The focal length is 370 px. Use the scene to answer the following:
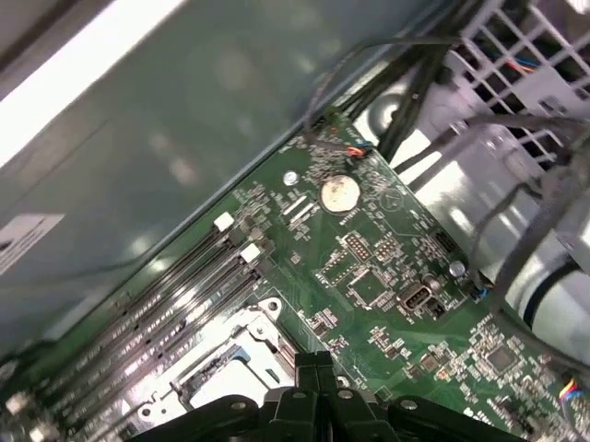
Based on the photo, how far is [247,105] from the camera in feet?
0.418

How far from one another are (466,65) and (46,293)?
0.721 ft

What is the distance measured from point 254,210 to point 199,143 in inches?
3.08

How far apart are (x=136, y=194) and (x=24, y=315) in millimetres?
75

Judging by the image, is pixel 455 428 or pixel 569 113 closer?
pixel 455 428

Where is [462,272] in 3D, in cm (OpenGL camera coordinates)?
(8.9, -2.5, -19.1)

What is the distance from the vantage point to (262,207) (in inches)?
7.85

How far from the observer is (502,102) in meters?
0.185

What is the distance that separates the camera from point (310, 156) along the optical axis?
0.650 feet

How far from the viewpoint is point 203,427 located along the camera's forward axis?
0.092m

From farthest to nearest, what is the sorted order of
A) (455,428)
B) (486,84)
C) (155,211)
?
(486,84) > (155,211) > (455,428)

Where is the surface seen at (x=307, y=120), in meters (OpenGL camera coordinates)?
(0.007, 0.053, -0.185)

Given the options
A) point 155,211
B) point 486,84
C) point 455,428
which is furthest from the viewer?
point 486,84

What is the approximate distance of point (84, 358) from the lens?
0.669ft

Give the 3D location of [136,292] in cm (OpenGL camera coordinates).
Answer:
(-8.7, -3.8, -20.2)

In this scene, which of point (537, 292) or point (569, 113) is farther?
point (537, 292)

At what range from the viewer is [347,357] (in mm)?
197

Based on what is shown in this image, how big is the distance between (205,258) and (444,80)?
168 millimetres

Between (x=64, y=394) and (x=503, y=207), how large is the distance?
26.9 cm

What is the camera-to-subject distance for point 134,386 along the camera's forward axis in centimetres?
20.3

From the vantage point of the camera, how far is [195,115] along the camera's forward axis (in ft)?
0.350

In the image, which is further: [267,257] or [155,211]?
[267,257]

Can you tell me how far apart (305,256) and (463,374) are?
0.105m
